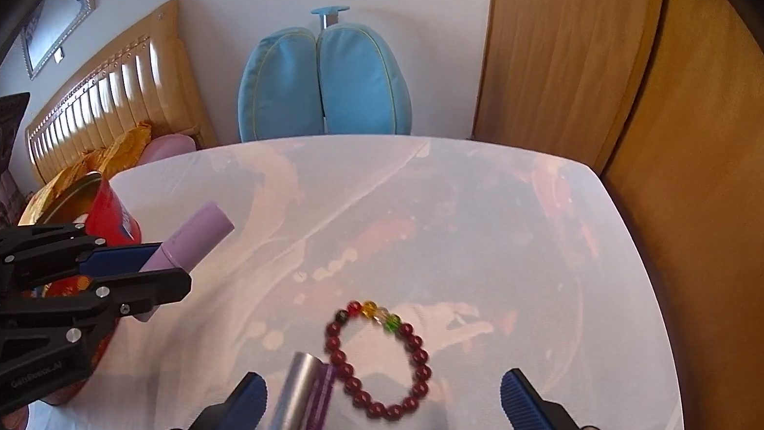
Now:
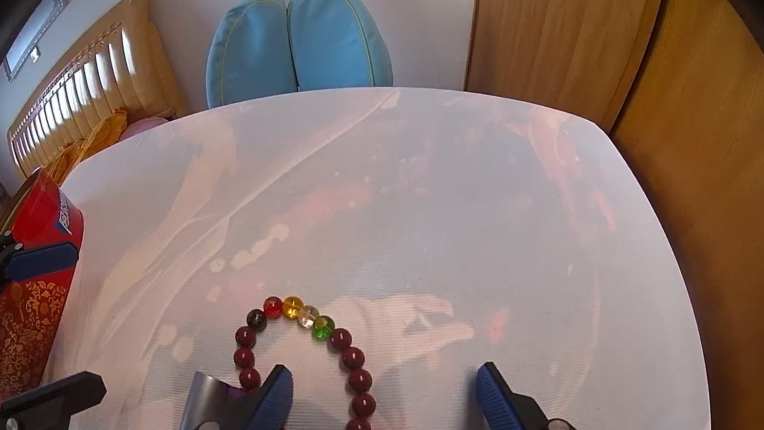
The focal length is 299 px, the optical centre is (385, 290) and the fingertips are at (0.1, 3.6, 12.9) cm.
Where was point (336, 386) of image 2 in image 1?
[402, 362]
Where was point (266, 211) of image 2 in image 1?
[336, 237]
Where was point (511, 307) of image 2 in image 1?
[518, 311]
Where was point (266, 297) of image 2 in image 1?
[348, 301]
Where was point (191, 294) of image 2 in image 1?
[277, 298]
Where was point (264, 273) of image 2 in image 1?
[341, 285]
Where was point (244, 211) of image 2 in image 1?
[316, 236]
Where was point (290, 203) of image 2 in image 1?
[356, 233]
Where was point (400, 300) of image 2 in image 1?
[443, 306]
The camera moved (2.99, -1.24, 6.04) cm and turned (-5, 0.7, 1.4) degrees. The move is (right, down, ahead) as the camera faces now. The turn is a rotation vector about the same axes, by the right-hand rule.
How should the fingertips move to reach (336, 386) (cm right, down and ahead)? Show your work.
Match in image 1: (402, 362)
Lens distortion: small
Without the rotation = (402, 362) rotated by (5, -0.7, -1.4) degrees = (399, 334)
Disparity in x = 399 − 336 = 63 px
Pixels from centre = 399 − 385 = 14 px
Depth = (focal length × move right − pixels from centre × move ahead) / disparity = (299 × 2.99 − 14 × 6.04) / 63 = (894.01 − 84.56) / 63 = 809.45 / 63 = 12.8 cm
Right of the camera ≈ -2.2 cm
Down from the camera ≈ 4.3 cm
Offset = (right, down, depth) − fingertips = (-2.2, 4.3, 12.8) − (0.1, 3.6, 12.9) = (-2.3, 0.7, -0.1) cm
Between the fingers? maybe
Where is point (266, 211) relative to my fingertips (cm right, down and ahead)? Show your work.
Match in image 1: (336, 237)
Lens distortion: too large to triangulate
Depth ≈ 16.9 cm
Right of the camera ≈ -7.3 cm
Down from the camera ≈ -4.9 cm
Offset = (right, down, depth) − fingertips = (-7.3, -4.9, 16.9) − (0.1, 3.6, 12.9) = (-7.4, -8.5, 4.0) cm
Between the fingers? no
